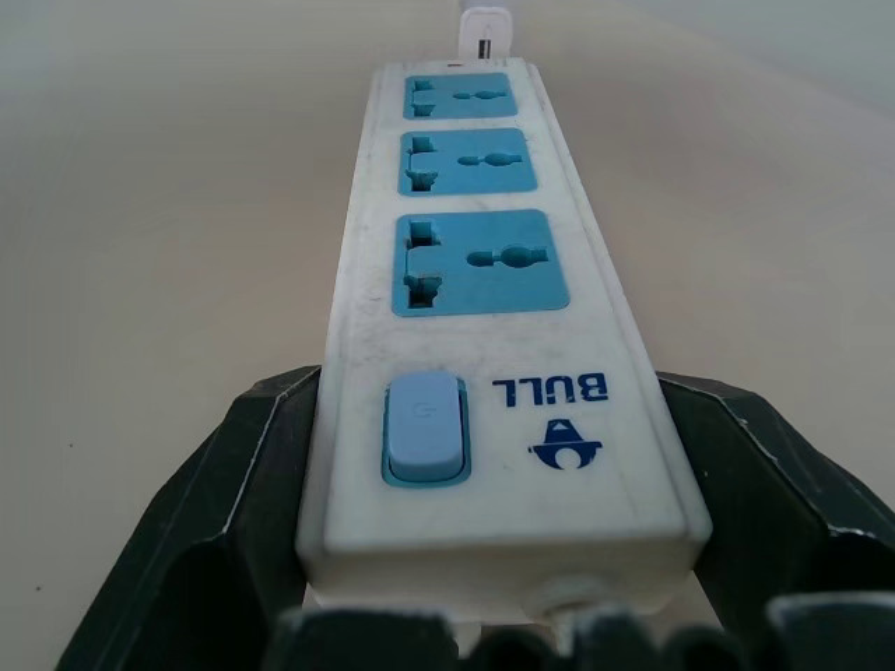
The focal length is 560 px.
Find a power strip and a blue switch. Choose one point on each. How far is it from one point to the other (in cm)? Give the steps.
Power strip: at (501, 475), depth ≈ 7.5 cm
Blue switch: at (427, 446), depth ≈ 7.6 cm
Offset across the image ≈ 1.1 cm
Depth offset = 7.6 - 7.5 = 0.1 cm
Distance = sqrt(offset across the image^2 + depth offset^2) = sqrt(1.1^2 + 0.1^2) = 1.1 cm
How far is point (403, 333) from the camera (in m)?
0.094
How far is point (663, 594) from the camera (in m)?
0.076
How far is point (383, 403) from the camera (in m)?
0.084
